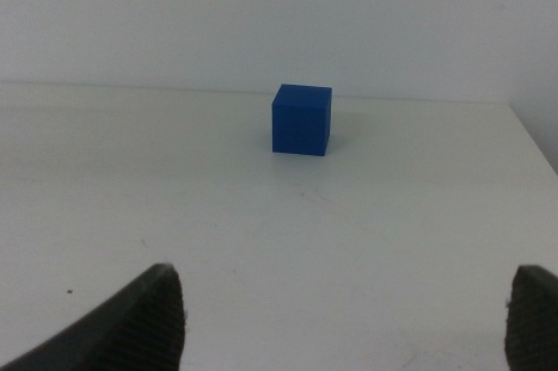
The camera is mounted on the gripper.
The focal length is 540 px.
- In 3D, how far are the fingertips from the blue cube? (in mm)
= 377
